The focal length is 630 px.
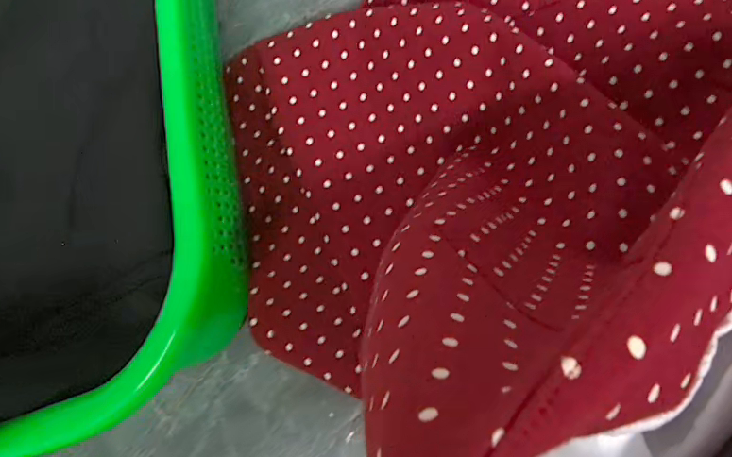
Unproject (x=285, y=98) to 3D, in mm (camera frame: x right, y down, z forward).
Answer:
(-44, -71, 363)

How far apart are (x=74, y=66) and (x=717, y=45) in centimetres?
37.5

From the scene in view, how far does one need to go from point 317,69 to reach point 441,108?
80 millimetres

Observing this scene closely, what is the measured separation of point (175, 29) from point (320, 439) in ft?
0.66

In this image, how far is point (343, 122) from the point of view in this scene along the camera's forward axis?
1.123ft

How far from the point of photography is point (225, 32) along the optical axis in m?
0.43

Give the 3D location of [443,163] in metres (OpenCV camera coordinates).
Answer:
(0.039, -0.031, 0.305)

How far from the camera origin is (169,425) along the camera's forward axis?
371 millimetres

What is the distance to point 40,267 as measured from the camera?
0.41m

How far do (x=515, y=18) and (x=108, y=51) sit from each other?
256 millimetres

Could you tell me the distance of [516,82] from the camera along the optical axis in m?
0.30

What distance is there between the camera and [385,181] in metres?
0.33

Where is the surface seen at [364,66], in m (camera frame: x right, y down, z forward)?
(0.001, -0.083, 0.340)

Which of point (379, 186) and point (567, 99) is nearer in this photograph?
point (567, 99)

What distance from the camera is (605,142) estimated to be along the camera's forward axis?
26.3 centimetres

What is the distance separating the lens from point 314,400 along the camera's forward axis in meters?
0.34

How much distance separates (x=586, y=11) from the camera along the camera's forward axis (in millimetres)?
299

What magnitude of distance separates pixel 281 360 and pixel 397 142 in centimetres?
11.8

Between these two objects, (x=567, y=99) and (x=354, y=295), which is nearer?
(x=567, y=99)

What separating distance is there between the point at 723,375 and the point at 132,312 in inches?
11.29
